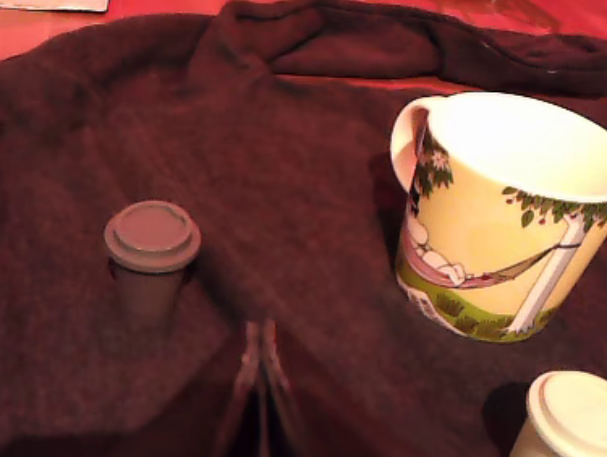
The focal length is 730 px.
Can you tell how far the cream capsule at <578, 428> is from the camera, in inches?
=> Close to 8.7 inches.
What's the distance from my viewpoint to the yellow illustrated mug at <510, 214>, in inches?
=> Roughly 9.5 inches.
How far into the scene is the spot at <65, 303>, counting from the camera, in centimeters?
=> Its depth is about 25.4 centimeters.
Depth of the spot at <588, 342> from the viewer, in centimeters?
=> 30.1 centimeters.
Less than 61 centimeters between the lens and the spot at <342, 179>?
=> yes
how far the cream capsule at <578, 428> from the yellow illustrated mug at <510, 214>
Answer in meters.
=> It's about 0.066 meters.
